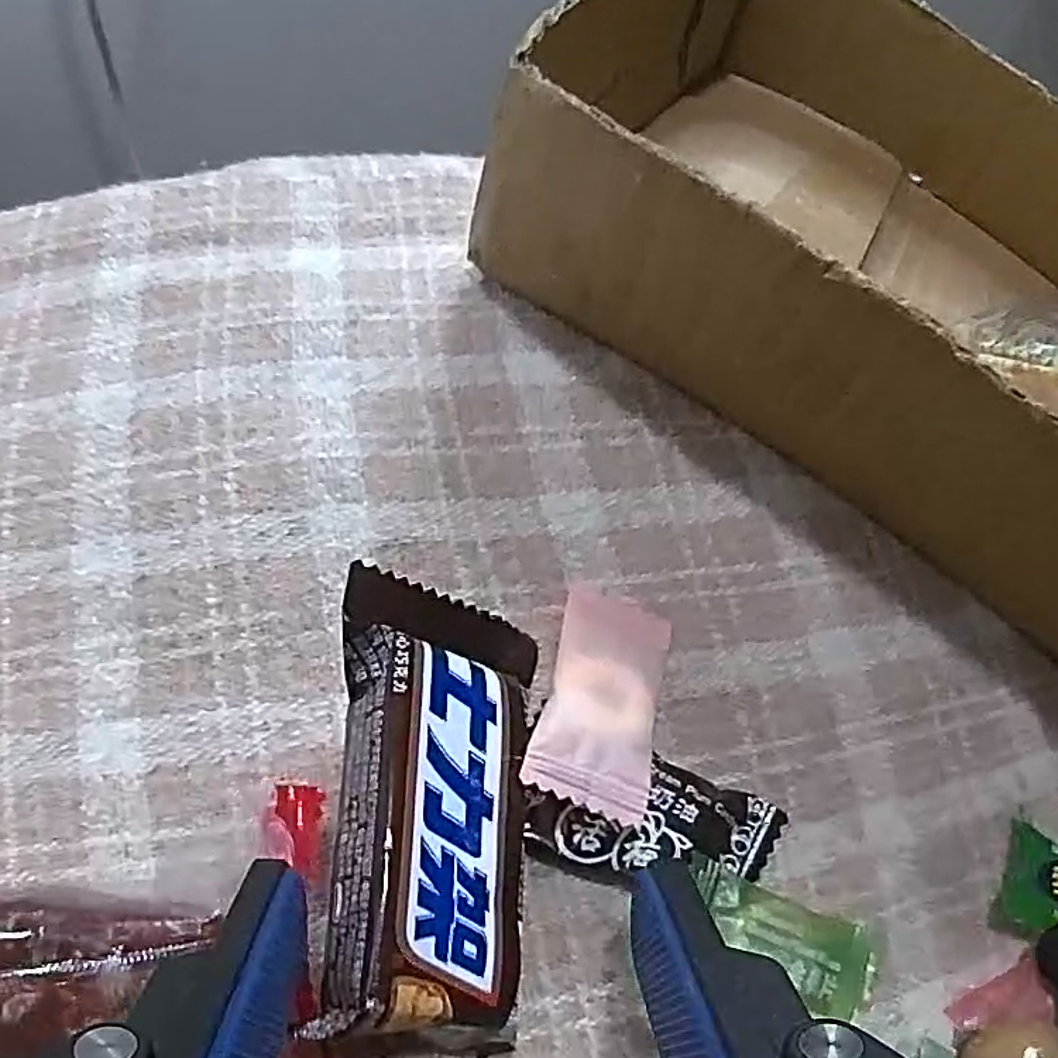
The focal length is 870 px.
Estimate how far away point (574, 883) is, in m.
0.149
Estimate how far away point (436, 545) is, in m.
0.169
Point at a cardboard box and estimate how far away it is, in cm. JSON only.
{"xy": [758, 174], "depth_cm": 22.1}
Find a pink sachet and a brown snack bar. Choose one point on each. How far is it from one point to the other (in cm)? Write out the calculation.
Pink sachet: pixel (594, 734), depth ≈ 14.5 cm
Brown snack bar: pixel (421, 931), depth ≈ 11.9 cm
Difference in the image plane ≈ 3.8 cm
Depth difference = 14.5 − 11.9 = 2.6 cm
Total distance = √(difference in the image plane² + depth difference²) = √(3.8² + 2.6²) = 4.6 cm
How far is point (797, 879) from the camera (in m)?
0.154
